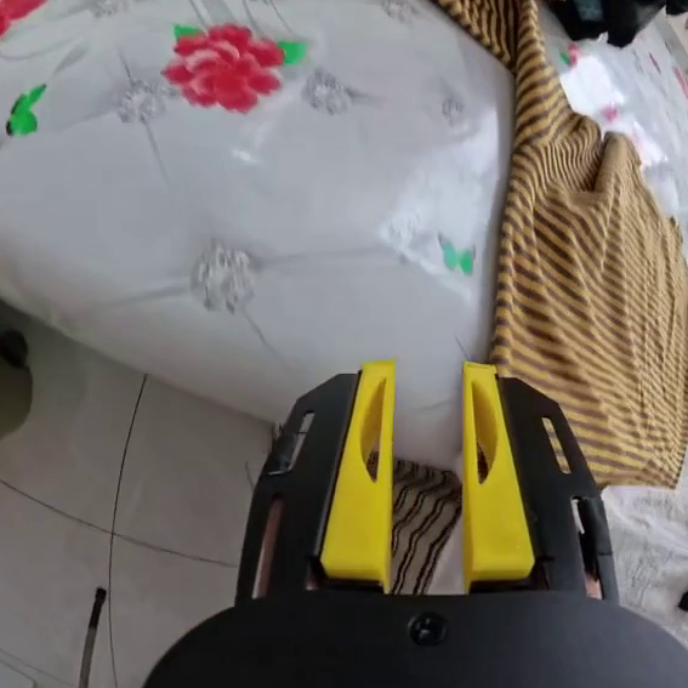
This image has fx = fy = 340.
**Between the spot at pixel column 687, row 266 and the spot at pixel column 450, row 381, what's the distance (cm)?**
Close to 74.7 cm.

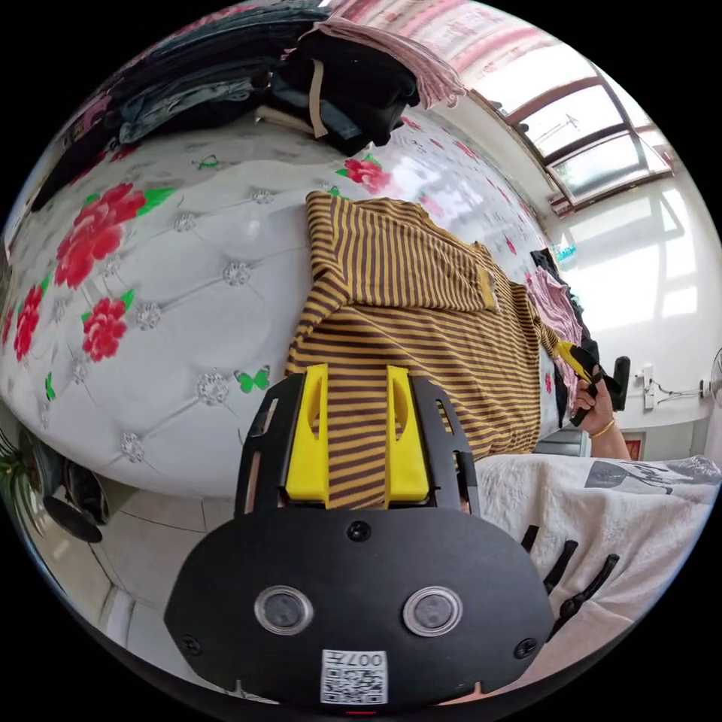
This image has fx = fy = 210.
**Between the spot at pixel column 203, row 310 and the spot at pixel column 359, row 440, what's the distance (cm)?**
Close to 24.5 cm.

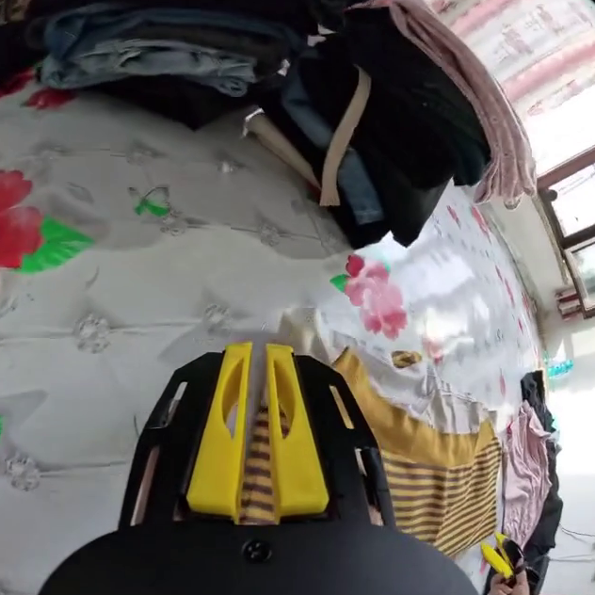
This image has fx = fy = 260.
**Between the spot at pixel column 490, row 311 and the spot at pixel column 71, row 190, what's the distance (cm)?**
Close to 114.9 cm.

